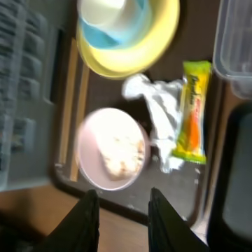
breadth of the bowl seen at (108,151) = 12 centimetres
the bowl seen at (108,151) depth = 38 centimetres
